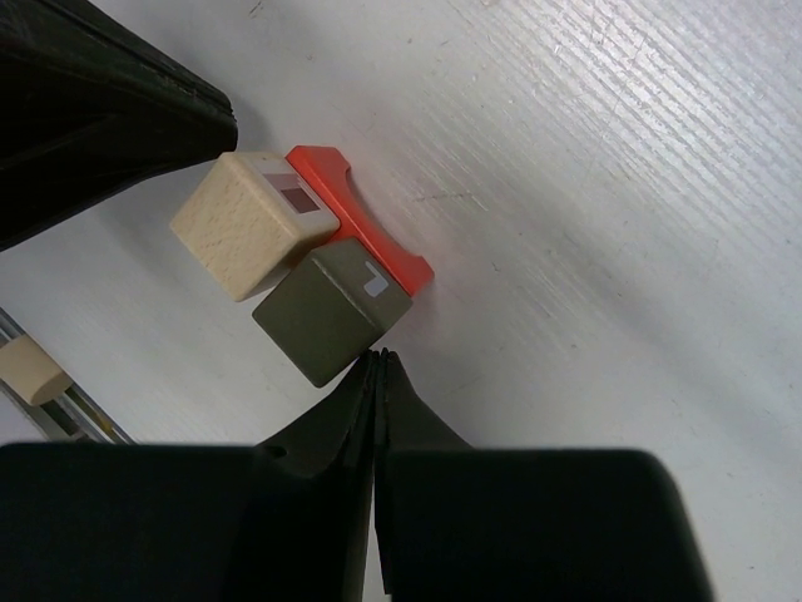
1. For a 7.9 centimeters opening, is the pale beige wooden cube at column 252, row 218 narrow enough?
Yes
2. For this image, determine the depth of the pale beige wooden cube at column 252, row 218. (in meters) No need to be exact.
0.13
